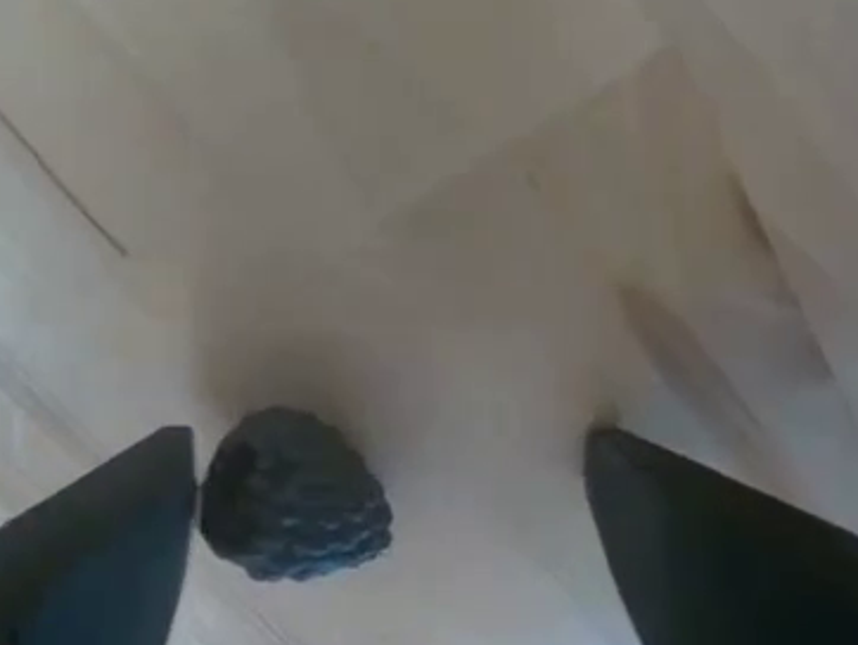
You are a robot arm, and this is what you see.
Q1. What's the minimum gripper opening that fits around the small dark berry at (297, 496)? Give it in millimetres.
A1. roughly 24mm

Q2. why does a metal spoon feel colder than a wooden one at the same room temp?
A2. Metal conducts heat away from your hand faster than wood does.

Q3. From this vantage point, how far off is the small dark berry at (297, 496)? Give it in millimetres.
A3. roughly 96mm

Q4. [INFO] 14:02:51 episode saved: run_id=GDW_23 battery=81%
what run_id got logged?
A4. run_id is GDW_23

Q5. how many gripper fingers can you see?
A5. There are two gripper fingers in view.

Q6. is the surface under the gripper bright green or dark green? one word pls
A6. Beige

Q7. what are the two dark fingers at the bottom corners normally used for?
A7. gripping and picking up objects

